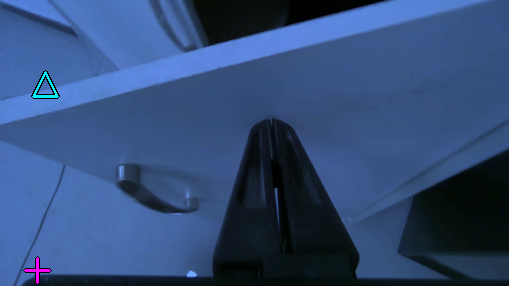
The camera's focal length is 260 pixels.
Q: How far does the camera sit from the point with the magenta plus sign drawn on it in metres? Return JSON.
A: {"answer_m": 0.962}
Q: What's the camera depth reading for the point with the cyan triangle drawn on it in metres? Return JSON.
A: {"answer_m": 1.192}
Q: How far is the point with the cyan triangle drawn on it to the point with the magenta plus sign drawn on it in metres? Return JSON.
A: {"answer_m": 0.799}
